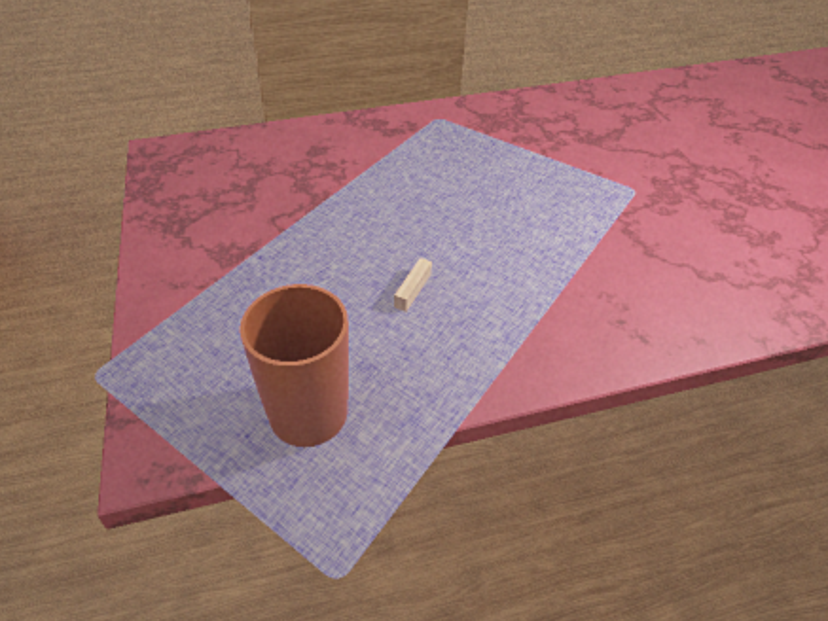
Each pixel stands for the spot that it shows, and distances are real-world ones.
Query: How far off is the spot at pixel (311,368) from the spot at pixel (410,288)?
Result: 22.6cm
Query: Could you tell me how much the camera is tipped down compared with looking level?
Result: 48 degrees
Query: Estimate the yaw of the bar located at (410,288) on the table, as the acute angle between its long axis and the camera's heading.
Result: 23 degrees
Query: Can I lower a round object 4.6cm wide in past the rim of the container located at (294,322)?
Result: yes
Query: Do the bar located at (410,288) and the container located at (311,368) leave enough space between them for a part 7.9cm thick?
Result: yes
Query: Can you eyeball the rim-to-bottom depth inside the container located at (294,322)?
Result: 12.4cm
